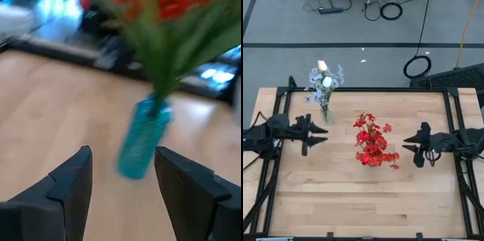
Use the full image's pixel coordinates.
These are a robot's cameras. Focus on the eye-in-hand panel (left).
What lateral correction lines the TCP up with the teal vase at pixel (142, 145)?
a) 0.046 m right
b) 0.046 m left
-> a
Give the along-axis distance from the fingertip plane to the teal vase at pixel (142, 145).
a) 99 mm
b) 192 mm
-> b
